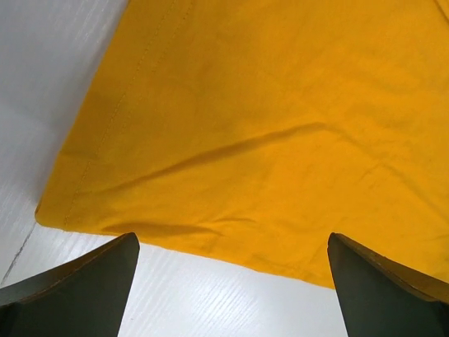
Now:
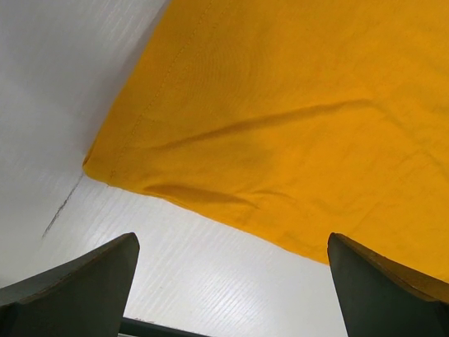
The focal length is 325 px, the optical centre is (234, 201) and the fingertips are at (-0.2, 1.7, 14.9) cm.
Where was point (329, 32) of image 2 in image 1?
[272, 64]
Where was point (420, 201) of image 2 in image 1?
[386, 211]
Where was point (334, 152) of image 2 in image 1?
[292, 174]
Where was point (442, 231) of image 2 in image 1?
[413, 235]
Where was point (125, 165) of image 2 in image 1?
[79, 210]
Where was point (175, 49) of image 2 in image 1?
[116, 95]
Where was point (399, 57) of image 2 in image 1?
[346, 80]
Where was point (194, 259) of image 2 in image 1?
[162, 289]
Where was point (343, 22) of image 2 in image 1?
[286, 54]
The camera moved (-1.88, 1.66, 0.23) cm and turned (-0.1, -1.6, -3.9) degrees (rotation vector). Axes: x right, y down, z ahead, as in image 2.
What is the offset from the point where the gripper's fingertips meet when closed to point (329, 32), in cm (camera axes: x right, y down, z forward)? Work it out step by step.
Match in image 1: (272, 64)
Lens distortion: small
Corrected for the turn = (272, 64) rotated by (0.1, 1.6, 3.9) degrees = (291, 66)
Parallax in x = 291 − 329 = -38 px
Pixels from centre = 291 − 234 = 57 px
Depth = (focal length × move right − pixels from centre × move ahead) / parallax = (325 × (-1.88) − 57 × 0.23) / (-38) = (-611 − 13.11) / (-38) = -624.11 / (-38) = 16.4 cm
Right of the camera = (x − centre x) × depth / focal length = (329 − 234) × 16.4 / 325 = 4.8 cm
Down from the camera = (y − centre y) × depth / focal length = (32 − 201) × 16.4 / 325 = -8.5 cm
From the fingertips = (right, down, depth) − fingertips = (4.8, -8.5, 16.4) − (-0.2, 1.7, 14.9) = (5.0, -10.2, 1.5) cm
Between the fingers? no
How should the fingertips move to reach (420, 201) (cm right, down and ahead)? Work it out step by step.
Match in image 1: (386, 211)
Lens distortion: small
Corrected for the turn = (386, 211) rotated by (0.1, 1.6, 3.9) degrees = (396, 221)
Parallax in x = 396 − 420 = -24 px
Pixels from centre = 396 − 234 = 162 px
Depth = (focal length × move right − pixels from centre × move ahead) / parallax = (325 × (-1.88) − 162 × 0.23) / (-24) = (-611 − 37.26) / (-24) = -648.26 / (-24) = 27.0 cm
Right of the camera ≈ 15.7 cm
Down from the camera ≈ 0.0 cm
From the fingertips = (right, down, depth) − fingertips = (15.7, 0.0, 27.0) − (-0.2, 1.7, 14.9) = (15.9, -1.7, 12.1) cm
Between the fingers? no
